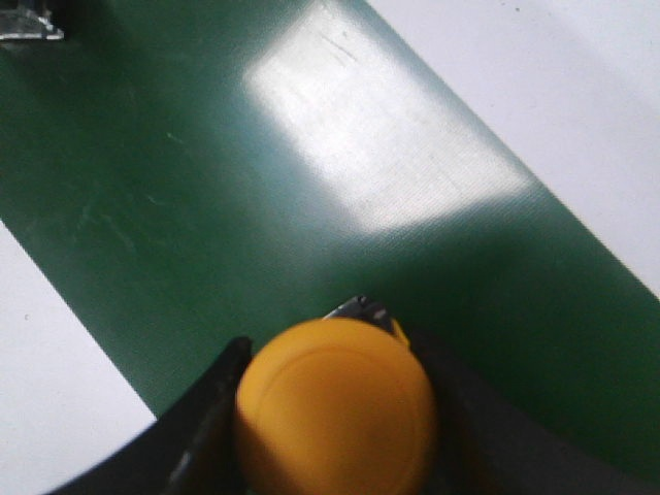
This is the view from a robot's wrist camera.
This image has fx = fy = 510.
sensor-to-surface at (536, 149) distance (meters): 0.224
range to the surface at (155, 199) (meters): 0.178
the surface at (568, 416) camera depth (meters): 0.152
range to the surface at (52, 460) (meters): 0.258
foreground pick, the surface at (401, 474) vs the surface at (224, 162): surface at (401, 474)
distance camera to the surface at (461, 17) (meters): 0.231
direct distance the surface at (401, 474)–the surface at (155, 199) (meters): 0.131
